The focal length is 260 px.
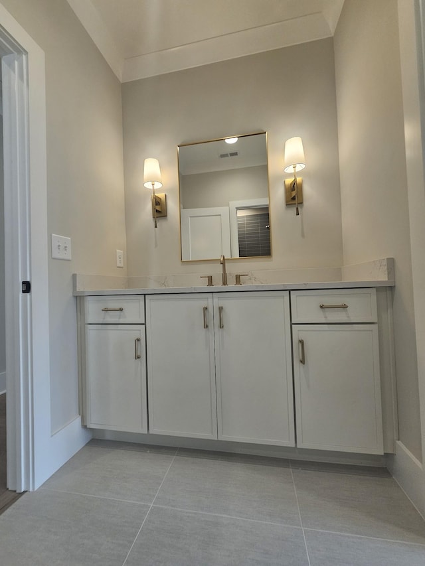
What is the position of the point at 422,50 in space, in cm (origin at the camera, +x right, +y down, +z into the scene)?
(75, -83, 92)

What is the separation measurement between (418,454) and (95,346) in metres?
1.60

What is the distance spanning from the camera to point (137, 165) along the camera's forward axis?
2078 mm

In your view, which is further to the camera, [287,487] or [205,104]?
[205,104]

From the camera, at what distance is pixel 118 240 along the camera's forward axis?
6.51ft

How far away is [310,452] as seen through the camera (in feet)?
4.31

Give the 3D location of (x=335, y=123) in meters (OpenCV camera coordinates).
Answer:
(0.85, -1.10, 1.79)

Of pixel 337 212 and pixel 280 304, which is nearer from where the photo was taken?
pixel 280 304

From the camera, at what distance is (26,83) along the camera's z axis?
46.6 inches

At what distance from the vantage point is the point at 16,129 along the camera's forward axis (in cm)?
117

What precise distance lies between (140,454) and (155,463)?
0.13 meters

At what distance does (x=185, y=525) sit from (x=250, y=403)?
1.78ft

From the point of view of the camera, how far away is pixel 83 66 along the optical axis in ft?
5.36

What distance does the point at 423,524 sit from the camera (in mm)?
950

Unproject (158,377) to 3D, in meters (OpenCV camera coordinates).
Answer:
(-0.30, 0.52, 1.41)

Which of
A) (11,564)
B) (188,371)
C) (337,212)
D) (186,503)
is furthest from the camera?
(337,212)

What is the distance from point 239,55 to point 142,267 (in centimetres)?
174

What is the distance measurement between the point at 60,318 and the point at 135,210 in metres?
1.06

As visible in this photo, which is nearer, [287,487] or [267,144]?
[287,487]

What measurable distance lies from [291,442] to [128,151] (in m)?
2.28

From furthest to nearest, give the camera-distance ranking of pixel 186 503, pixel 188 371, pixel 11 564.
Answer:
pixel 188 371
pixel 186 503
pixel 11 564

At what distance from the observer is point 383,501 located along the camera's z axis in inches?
41.7

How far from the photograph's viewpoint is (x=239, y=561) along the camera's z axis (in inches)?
32.8
